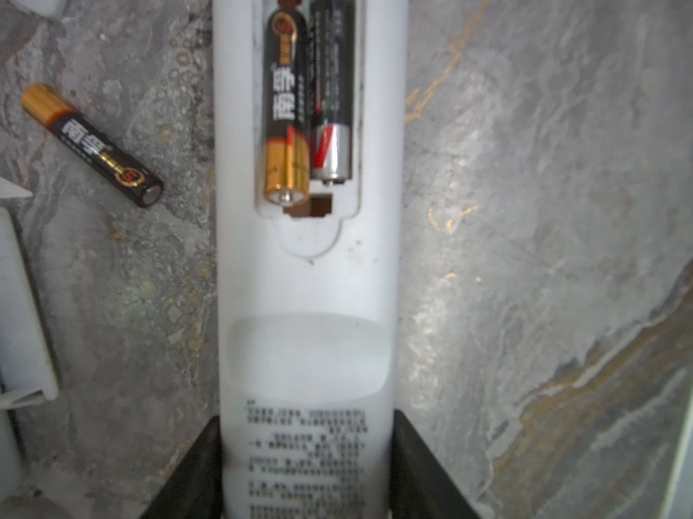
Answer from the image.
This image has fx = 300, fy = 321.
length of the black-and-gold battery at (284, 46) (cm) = 4.4
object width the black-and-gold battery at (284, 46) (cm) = 1.1
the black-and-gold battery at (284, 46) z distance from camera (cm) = 7.0
